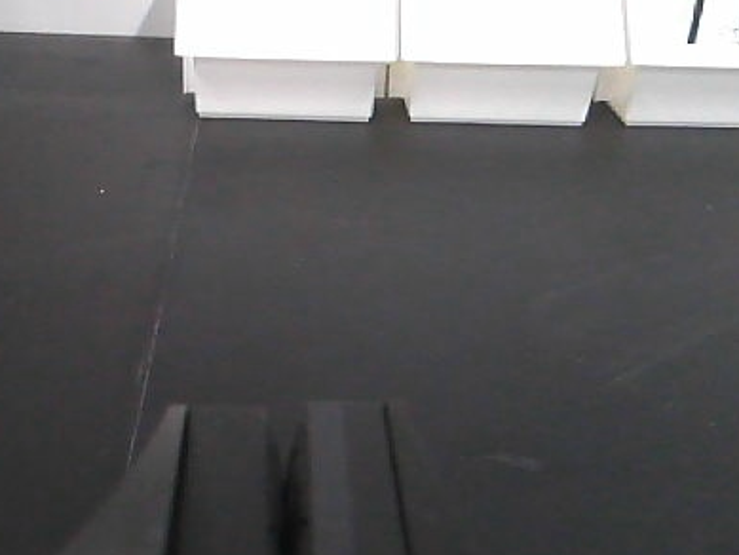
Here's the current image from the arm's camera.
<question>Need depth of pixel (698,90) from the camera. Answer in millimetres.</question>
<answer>The depth is 681 millimetres.</answer>
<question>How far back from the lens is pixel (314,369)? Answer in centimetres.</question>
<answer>Looks like 40.7 centimetres.</answer>
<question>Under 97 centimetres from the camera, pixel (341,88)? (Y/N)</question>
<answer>Y</answer>
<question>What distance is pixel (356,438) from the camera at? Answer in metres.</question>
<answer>0.103 metres, roughly.</answer>
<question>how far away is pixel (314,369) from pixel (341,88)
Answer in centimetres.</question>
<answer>My estimate is 30.4 centimetres.</answer>
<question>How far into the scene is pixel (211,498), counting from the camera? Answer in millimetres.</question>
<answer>The camera is 96 millimetres from pixel (211,498).</answer>
